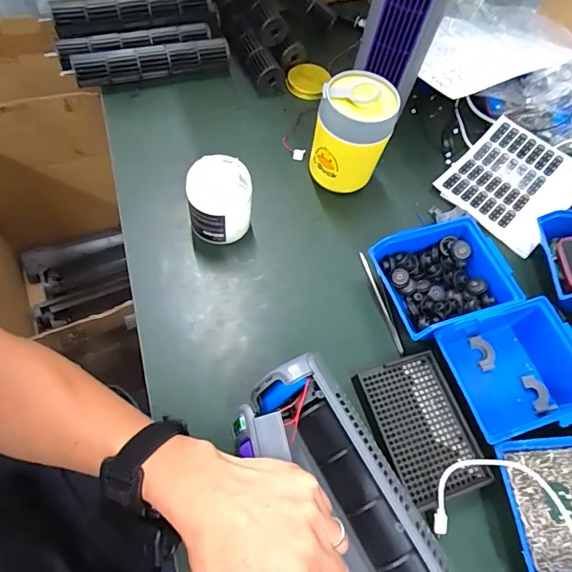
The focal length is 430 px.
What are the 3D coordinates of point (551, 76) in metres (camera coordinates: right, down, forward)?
(0.364, -0.288, 0.587)

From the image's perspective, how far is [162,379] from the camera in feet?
1.51

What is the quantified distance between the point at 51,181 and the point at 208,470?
1076 mm

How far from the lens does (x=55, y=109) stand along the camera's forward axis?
0.94 m

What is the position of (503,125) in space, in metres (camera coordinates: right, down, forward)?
(0.335, -0.249, 0.662)

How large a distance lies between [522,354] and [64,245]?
1208 millimetres

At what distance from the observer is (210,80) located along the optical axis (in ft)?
2.19

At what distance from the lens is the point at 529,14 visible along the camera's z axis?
776 mm

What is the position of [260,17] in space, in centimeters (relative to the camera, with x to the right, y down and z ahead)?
(-4.0, -42.2, 66.2)

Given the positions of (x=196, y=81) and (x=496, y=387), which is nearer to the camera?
(x=496, y=387)

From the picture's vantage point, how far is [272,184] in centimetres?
60.2

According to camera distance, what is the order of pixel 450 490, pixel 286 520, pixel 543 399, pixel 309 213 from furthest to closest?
pixel 309 213 > pixel 543 399 > pixel 450 490 > pixel 286 520

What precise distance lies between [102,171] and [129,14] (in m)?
0.56

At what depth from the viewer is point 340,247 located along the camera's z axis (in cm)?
55.8

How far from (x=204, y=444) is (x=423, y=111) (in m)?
0.61

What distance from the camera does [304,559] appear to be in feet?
0.92

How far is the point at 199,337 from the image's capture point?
1.564ft

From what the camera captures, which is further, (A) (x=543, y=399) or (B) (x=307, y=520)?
(A) (x=543, y=399)

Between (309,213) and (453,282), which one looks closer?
(453,282)

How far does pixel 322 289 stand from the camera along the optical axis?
0.52 metres

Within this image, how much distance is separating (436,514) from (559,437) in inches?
5.22

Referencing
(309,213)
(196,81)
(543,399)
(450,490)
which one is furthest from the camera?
(196,81)

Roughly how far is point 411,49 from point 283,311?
14.47 inches
